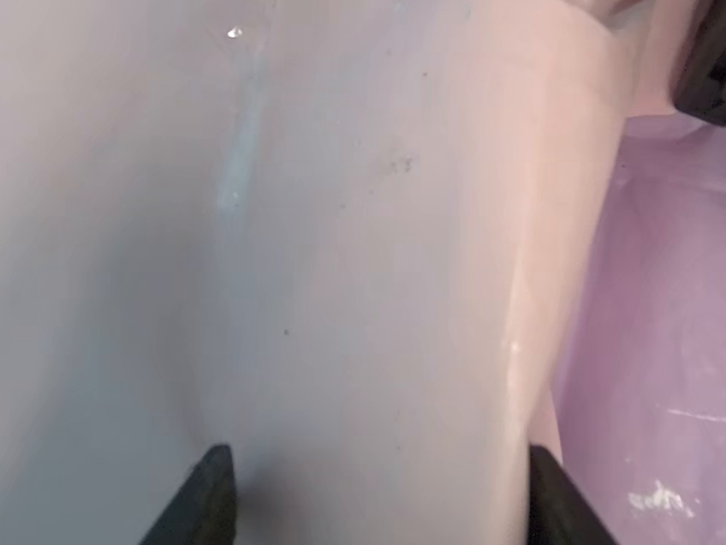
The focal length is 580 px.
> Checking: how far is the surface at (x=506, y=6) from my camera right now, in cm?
7.8
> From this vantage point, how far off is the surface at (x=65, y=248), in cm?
11.9
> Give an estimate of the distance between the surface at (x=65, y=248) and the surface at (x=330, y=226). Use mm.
61
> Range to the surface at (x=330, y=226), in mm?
92
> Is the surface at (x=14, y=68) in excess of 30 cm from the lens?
no
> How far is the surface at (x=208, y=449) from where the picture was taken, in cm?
10.5
